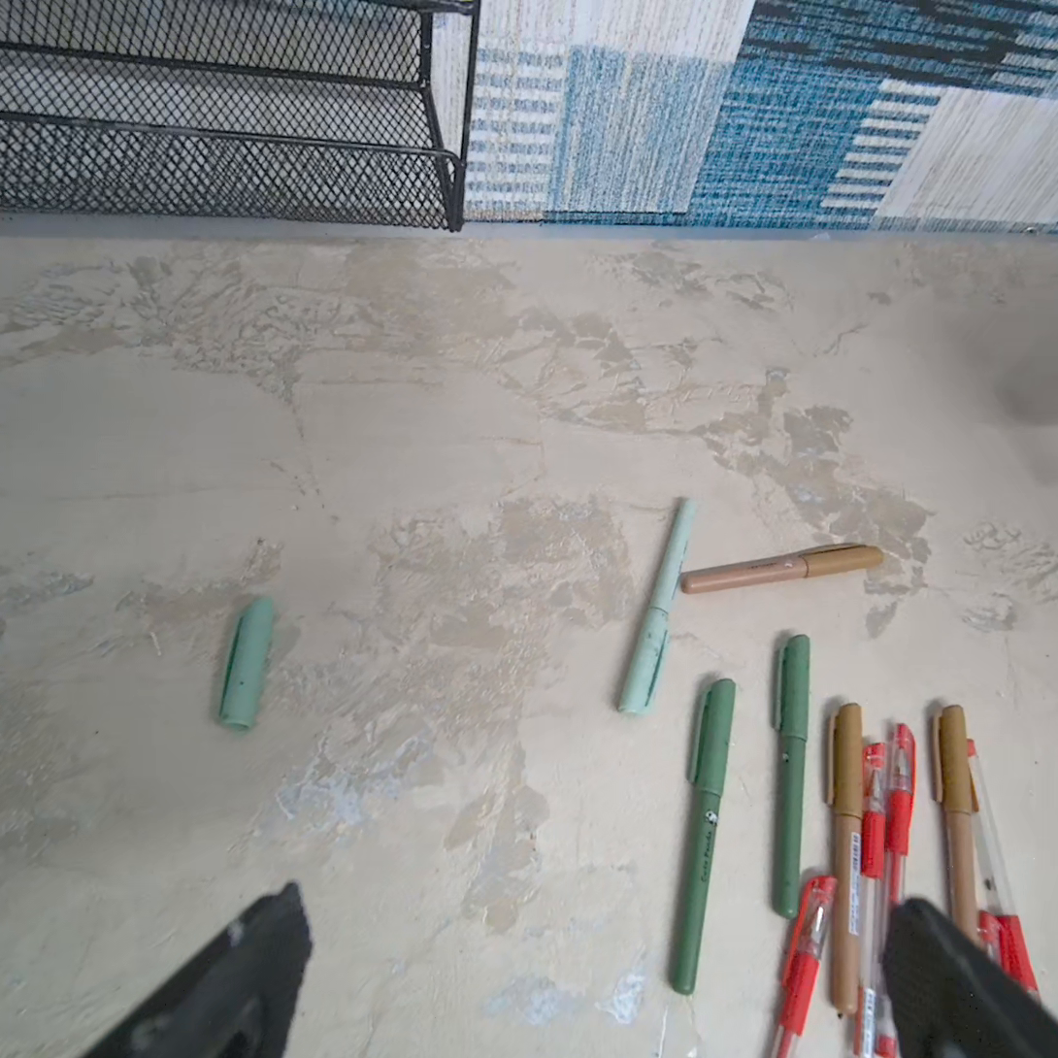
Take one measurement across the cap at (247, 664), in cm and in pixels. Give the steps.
Actual size ≈ 5.9 cm
Edges: (234, 730), (261, 597)
Apparent size = √((261 − 234)² + (730 − 597)²) = 136 px
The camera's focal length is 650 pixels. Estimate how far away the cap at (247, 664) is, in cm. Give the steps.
Distance from the camera = focal length × actual size / apparent size = 650 × 5.9 / 136 = 28.2 cm
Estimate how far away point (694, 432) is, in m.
0.44
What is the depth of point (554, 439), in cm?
41.2
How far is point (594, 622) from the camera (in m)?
0.36
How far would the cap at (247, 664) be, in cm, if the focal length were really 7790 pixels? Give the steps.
Distance from the camera = focal length × actual size / apparent size = 7790 × 5.9 / 136 = 337.9 cm
